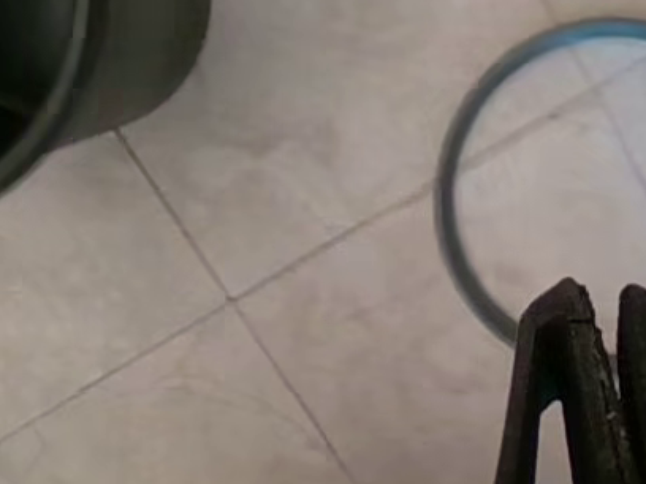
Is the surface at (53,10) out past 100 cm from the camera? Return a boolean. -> false
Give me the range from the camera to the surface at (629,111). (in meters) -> Approximately 0.700 m.
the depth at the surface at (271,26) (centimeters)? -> I'd say 73.7 cm.
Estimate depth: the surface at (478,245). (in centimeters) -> 73.6 cm, roughly.
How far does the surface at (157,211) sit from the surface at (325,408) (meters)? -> About 0.189 m, straight-line.
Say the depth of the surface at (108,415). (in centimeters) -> Close to 81.3 cm.
